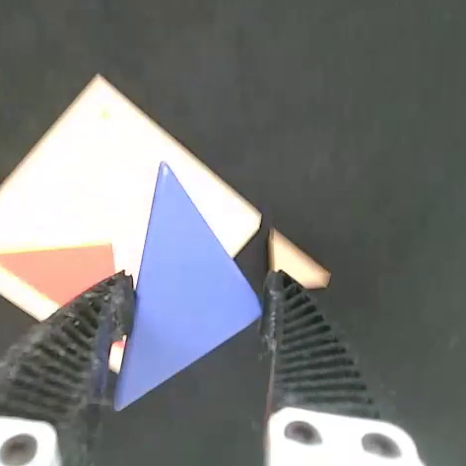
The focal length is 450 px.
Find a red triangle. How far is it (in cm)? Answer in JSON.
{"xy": [60, 273], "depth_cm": 24.5}
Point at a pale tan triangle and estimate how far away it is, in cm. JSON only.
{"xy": [288, 258], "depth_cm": 26.7}
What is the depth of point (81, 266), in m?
0.25
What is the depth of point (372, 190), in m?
0.28
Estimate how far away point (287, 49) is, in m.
0.25
